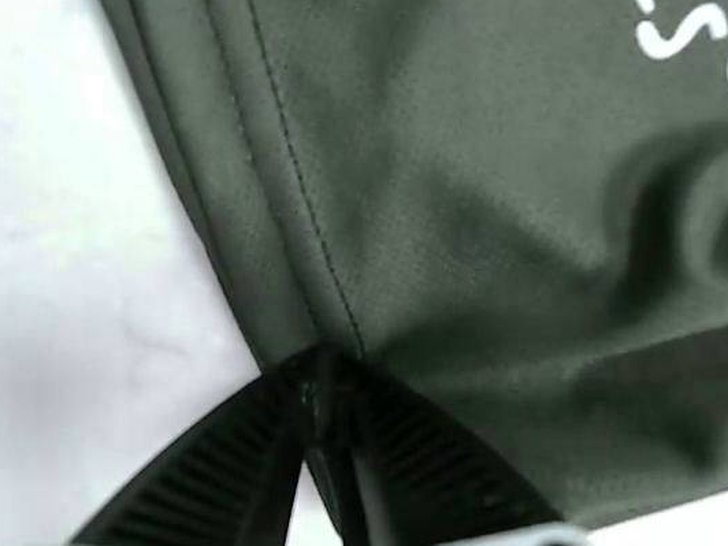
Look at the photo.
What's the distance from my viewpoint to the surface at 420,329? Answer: 0.130 m.
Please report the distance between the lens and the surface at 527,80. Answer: 0.116 m.
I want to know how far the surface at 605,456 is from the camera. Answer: 0.128 m.
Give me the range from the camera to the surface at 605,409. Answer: 0.130 m.
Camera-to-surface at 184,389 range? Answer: 0.137 m.
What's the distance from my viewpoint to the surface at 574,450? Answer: 0.128 m.
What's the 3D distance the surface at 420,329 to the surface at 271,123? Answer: 0.051 m.
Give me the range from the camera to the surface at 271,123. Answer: 0.117 m.
